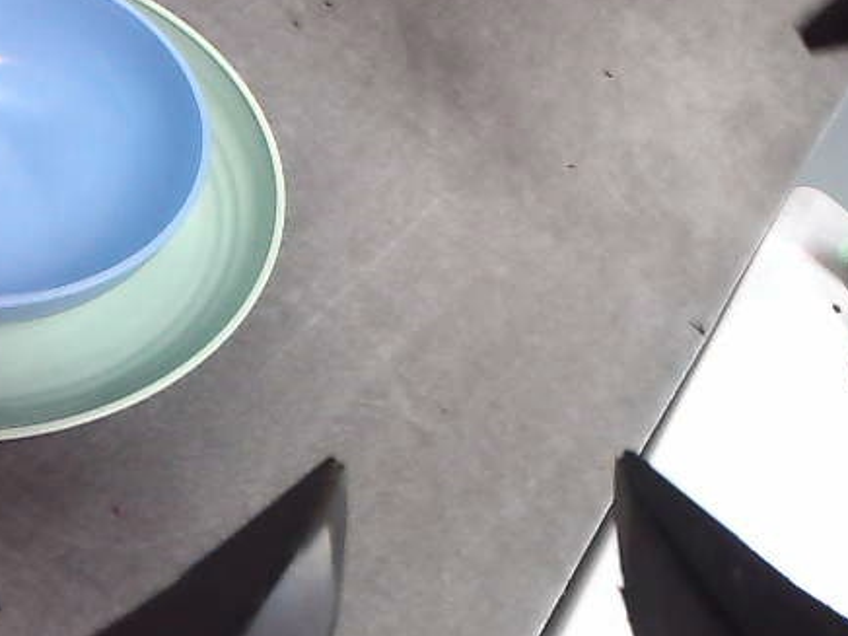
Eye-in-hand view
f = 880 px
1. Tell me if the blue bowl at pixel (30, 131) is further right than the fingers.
no
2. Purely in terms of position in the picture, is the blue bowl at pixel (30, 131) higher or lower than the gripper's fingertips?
higher
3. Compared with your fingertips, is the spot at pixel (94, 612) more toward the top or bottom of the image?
bottom
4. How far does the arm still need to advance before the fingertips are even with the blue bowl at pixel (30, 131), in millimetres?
210 millimetres
